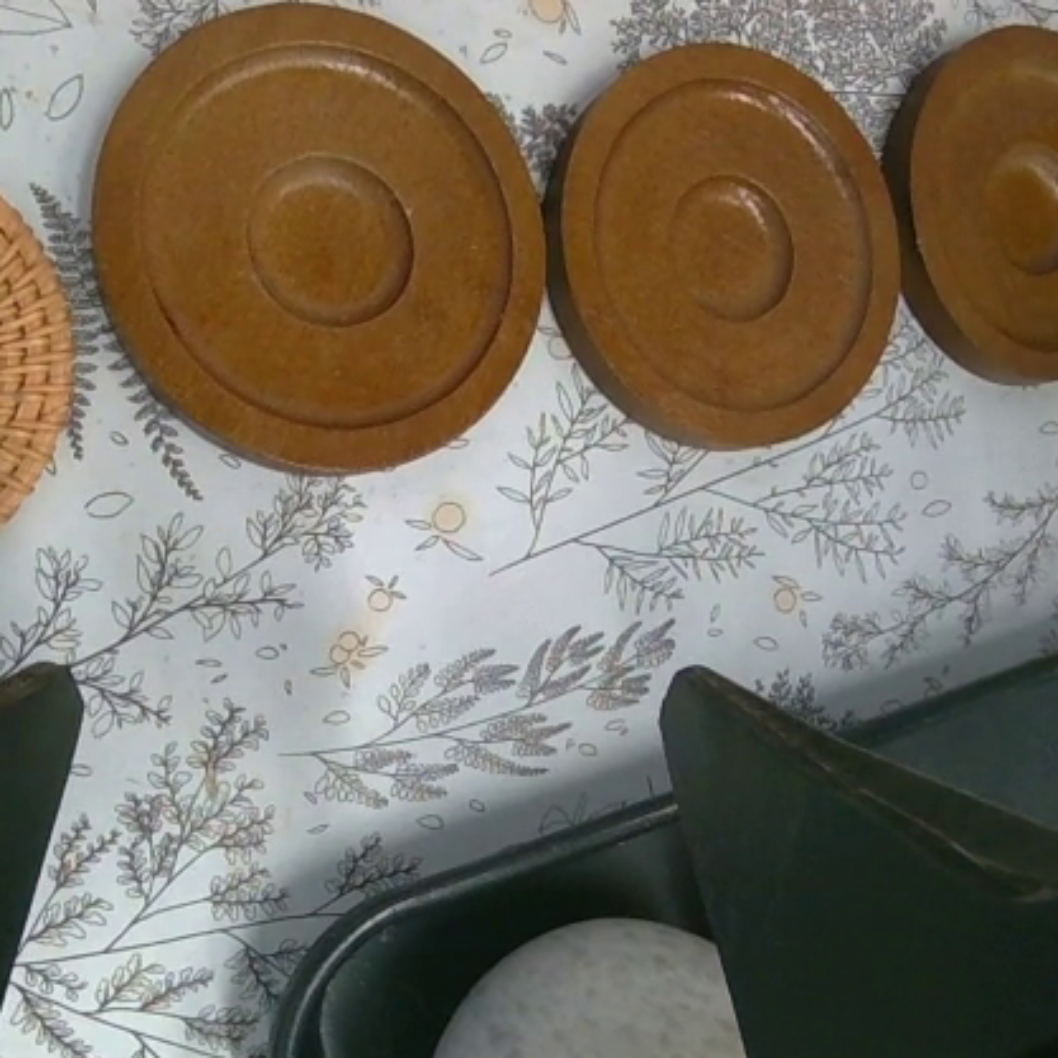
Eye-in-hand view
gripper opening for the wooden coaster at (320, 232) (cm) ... 10.7
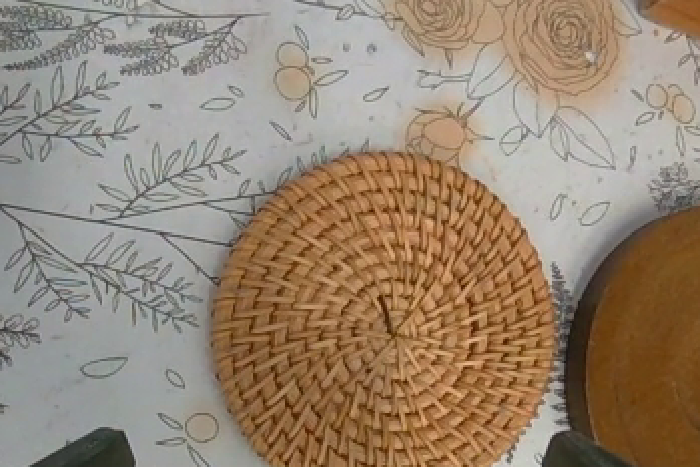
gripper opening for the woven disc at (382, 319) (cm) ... 9.7
